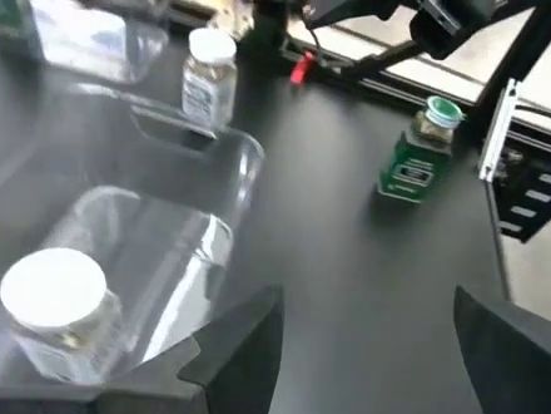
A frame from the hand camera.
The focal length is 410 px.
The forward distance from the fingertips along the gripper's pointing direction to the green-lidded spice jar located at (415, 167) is 0.369 metres.
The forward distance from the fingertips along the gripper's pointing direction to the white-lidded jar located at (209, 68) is 0.347 metres.
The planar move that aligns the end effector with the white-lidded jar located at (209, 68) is 0.139 metres left and 0.069 metres up.
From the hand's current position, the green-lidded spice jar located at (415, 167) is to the right.
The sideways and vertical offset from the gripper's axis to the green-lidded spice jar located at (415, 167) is 0.082 metres right and 0.038 metres down.
